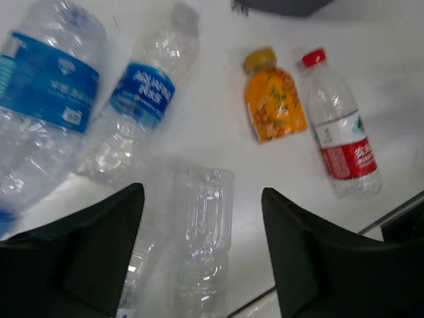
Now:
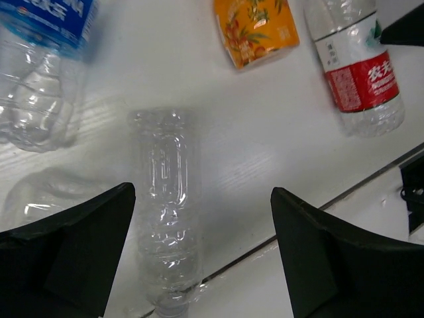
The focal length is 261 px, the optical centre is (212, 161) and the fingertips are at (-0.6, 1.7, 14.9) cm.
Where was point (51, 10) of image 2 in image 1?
[153, 98]
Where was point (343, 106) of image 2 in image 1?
[336, 174]
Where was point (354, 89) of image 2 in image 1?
[344, 162]
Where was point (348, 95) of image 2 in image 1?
[340, 166]
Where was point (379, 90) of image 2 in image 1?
[363, 164]
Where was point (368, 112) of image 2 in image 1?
[354, 180]
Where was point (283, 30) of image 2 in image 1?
[298, 119]
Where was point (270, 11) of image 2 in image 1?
[290, 106]
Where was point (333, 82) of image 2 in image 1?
[328, 156]
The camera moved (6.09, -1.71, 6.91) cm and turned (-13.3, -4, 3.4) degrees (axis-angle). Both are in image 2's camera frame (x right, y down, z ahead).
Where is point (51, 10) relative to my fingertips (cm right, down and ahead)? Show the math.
Match in image 1: (153, 98)
Lens distortion: small
Without the rotation = (153, 98) rotated by (13.3, 4, -3.4) degrees = (162, 34)
Shift in x = 162 − 51 = 111 px
Pixels from centre = 162 − 212 = -50 px
Depth = (focal length × move right − pixels from centre × move ahead) / shift = (261 × 6.09 − (-50) × 6.91) / 111 = (1589.49 − (-345.5)) / 111 = 1934.99 / 111 = 17.4 cm
Right of the camera = (x − centre x) × depth / focal length = (51 − 212) × 17.4 / 261 = -10.7 cm
Down from the camera = (y − centre y) × depth / focal length = (10 − 161) × 17.4 / 261 = -10.1 cm
Offset = (right, down, depth) − fingertips = (-10.7, -10.1, 17.4) − (-0.6, 1.7, 14.9) = (-10.1, -11.8, 2.5) cm
Between the fingers? no
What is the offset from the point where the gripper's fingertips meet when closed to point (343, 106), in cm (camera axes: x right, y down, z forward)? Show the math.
Match in image 1: (336, 174)
Lens distortion: small
Without the rotation = (336, 174) rotated by (13.3, 4, -3.4) degrees = (361, 104)
Shift in x = 361 − 343 = 18 px
Pixels from centre = 361 − 212 = 149 px
Depth = (focal length × move right − pixels from centre × move ahead) / shift = (261 × 6.09 − 149 × 6.91) / 18 = (1589.49 − 1029.59) / 18 = 559.9 / 18 = 31.1 cm
Right of the camera ≈ 15.8 cm
Down from the camera ≈ -6.6 cm
Offset = (right, down, depth) − fingertips = (15.8, -6.6, 31.1) − (-0.6, 1.7, 14.9) = (16.4, -8.3, 16.2) cm
Between the fingers? no
